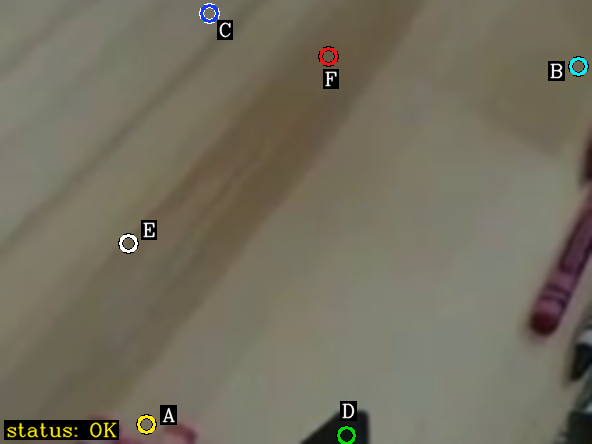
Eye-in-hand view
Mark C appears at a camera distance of 11.5 inches.
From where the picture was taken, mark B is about 12.4 inches away.
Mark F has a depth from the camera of 11.5 inches.
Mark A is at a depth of 8.4 inches.
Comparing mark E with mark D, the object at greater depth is mark E.
